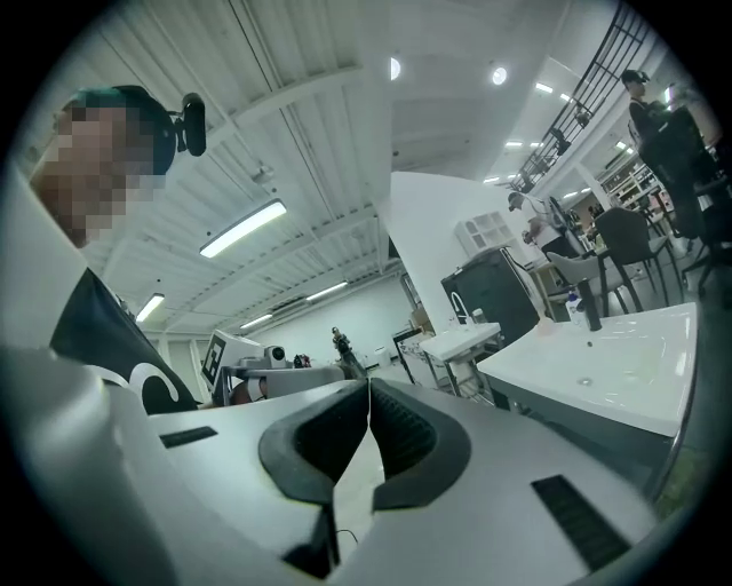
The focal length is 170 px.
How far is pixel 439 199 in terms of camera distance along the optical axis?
2.955 metres

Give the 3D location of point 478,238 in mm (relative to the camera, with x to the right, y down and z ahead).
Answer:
(1855, -926, 2575)

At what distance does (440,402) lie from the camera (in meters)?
0.073

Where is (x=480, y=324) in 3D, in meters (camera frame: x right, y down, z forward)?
(0.837, 0.236, 1.154)

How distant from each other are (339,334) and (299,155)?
160.82 inches

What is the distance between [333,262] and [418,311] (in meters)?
2.227

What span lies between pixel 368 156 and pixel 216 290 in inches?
132.48

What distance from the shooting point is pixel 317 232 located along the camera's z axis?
2587mm

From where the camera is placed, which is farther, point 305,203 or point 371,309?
point 371,309

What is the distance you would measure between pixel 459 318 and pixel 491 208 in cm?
266.7

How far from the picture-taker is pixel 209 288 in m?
2.622

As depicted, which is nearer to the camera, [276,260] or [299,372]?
[299,372]

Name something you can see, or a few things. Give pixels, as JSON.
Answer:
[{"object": "counter", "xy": [618, 355]}]

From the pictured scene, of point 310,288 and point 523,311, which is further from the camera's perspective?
point 310,288

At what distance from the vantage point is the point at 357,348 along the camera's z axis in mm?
4732

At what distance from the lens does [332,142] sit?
54.80 inches

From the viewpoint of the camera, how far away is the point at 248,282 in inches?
121.92

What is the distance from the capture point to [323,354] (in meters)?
4.626
